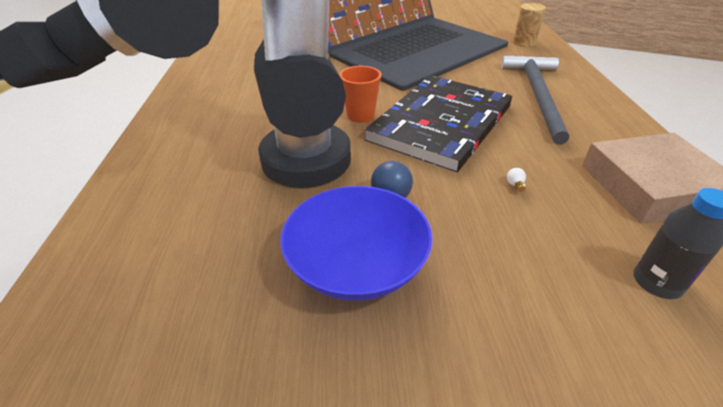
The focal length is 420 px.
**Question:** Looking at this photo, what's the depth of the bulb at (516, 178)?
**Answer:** 0.584 m

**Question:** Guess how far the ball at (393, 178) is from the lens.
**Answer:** 0.537 m

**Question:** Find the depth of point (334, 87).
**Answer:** 0.525 m

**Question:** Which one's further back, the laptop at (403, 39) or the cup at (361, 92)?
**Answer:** the laptop

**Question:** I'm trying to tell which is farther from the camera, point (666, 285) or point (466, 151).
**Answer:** point (466, 151)

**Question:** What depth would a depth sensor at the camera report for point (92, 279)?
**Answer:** 0.480 m

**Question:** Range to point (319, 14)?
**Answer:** 0.487 m

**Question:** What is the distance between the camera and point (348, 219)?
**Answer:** 0.527 m

